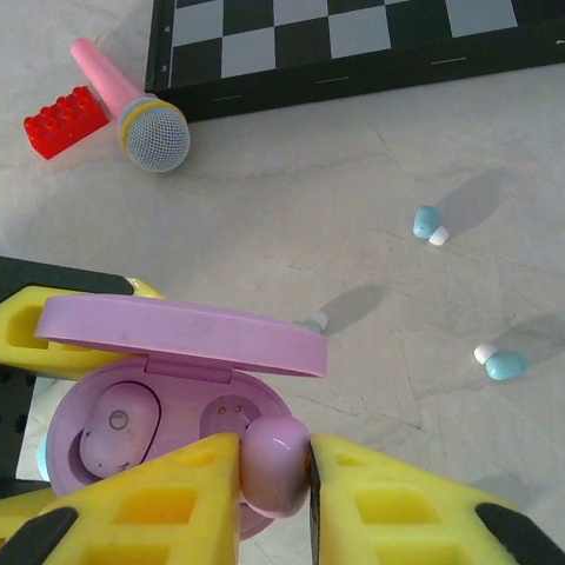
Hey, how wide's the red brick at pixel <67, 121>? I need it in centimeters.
3.8 centimeters
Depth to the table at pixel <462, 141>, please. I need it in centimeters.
32.0 centimeters
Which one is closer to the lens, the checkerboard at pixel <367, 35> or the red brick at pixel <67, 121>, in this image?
the checkerboard
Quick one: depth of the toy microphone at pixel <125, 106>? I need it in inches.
13.1 inches
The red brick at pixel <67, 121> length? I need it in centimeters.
6.5 centimeters
